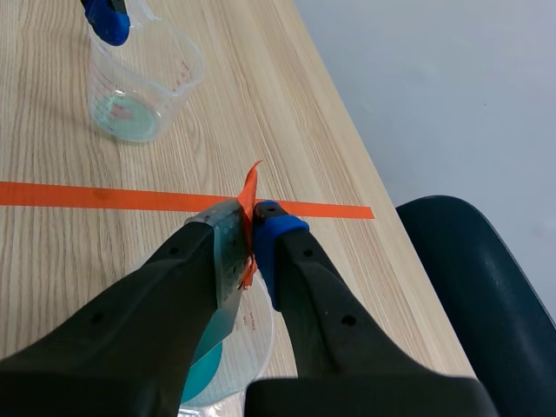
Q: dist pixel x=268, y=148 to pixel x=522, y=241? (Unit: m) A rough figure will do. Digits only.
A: 1.09
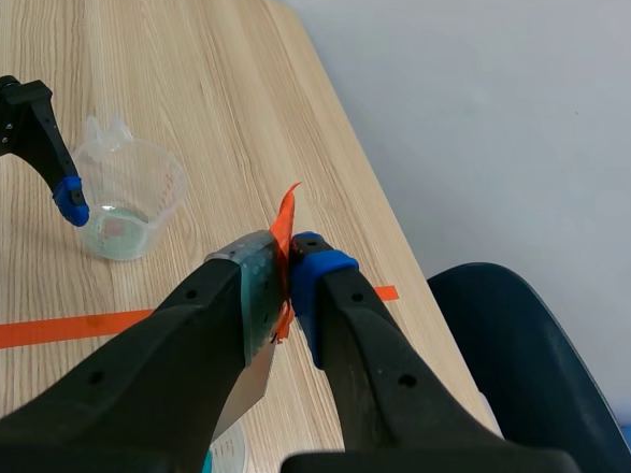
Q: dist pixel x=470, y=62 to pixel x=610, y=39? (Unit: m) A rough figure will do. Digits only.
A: 0.25
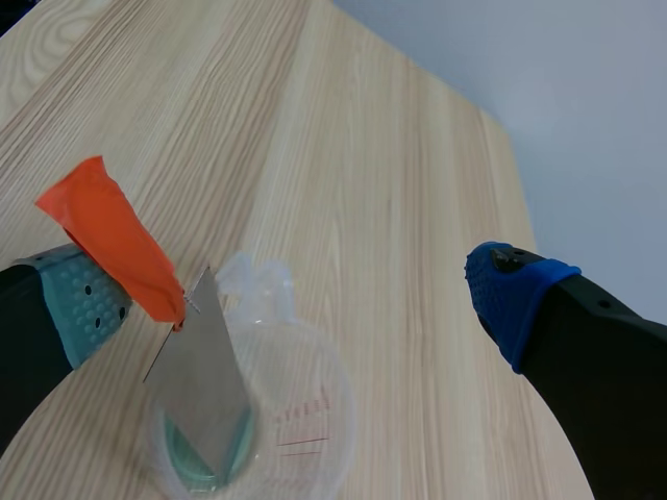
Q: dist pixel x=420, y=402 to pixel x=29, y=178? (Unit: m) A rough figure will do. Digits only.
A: 0.32
